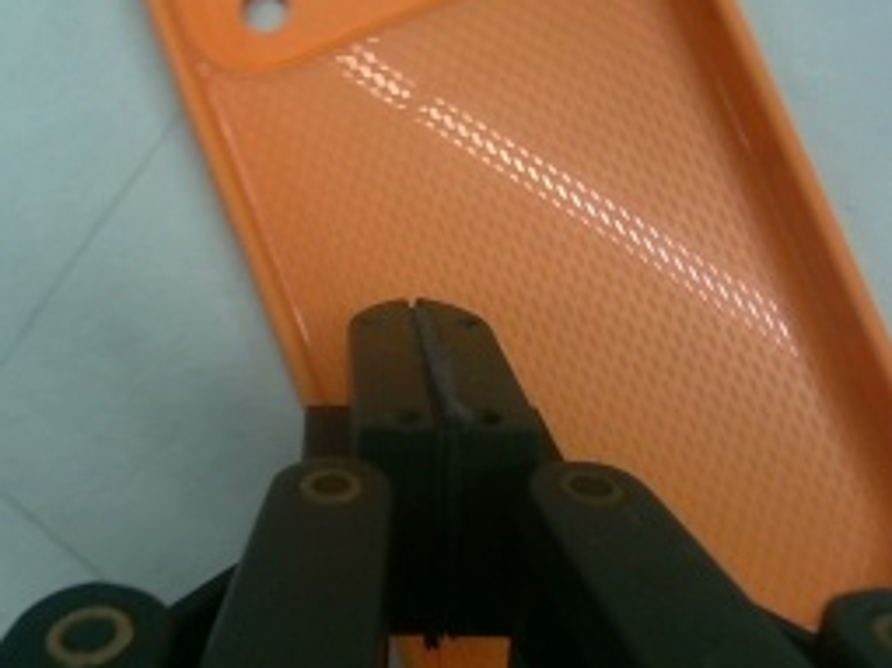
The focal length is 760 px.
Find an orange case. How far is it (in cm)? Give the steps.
Location: (498, 138)
Opposite edges: (293, 369), (796, 140)
Size in the image = √((796 − 293)² + (369 − 140)²) = 553 px
Real size ≈ 8.2 cm
Distance = focal length × real size / size in the image = 760 × 8.2 / 553 = 11.3 cm
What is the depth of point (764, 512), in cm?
9.1
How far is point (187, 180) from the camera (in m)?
0.12
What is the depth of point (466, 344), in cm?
8.9
